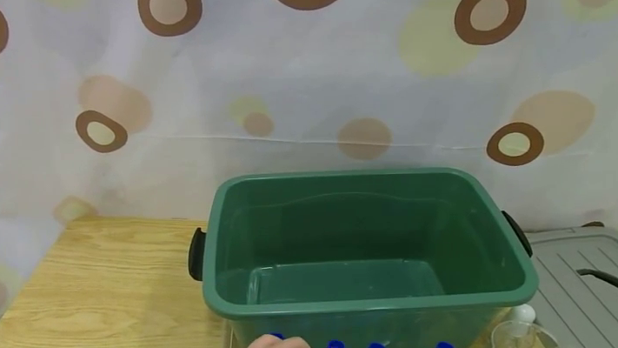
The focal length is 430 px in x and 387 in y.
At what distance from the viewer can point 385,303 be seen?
0.390 metres

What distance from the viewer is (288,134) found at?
62.1cm

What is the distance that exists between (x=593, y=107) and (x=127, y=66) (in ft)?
1.940

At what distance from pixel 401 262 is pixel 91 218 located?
53.0cm

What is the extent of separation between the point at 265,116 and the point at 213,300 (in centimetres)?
30.5

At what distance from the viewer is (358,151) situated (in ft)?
2.079

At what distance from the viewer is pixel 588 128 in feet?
1.932

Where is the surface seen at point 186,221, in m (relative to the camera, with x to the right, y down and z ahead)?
(-0.213, 0.093, 0.741)

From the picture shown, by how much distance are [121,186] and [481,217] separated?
54.0 cm

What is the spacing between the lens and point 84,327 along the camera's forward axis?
557 millimetres

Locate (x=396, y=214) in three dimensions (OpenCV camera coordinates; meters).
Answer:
(0.123, 0.064, 0.604)

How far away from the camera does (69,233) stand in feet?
2.314

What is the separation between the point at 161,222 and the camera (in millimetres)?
736

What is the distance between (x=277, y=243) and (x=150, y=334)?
22.3cm

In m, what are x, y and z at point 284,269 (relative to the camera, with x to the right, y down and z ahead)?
(-0.038, 0.163, 0.644)

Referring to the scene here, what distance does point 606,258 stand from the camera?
65.5 cm

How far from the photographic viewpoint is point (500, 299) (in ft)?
1.300
